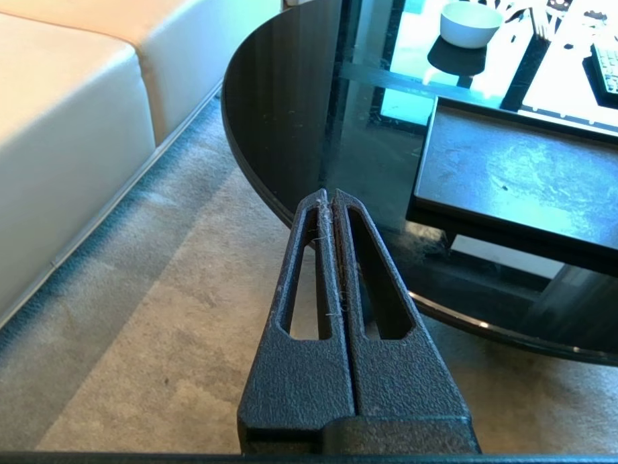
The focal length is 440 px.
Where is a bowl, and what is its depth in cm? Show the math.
Location: (472, 21)
Edges: (441, 15), (494, 33)
Size in pixels = √((494 - 441)² + (33 - 15)²) = 56 px
Actual size ≈ 10.5 cm
Depth = focal length × actual size / size in pixels = 440 × 10.5 / 56 = 82.5 cm
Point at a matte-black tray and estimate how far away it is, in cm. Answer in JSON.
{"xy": [588, 197], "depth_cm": 54.8}
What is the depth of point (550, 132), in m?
0.642
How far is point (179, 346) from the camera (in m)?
0.859
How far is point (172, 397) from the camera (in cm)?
78.9
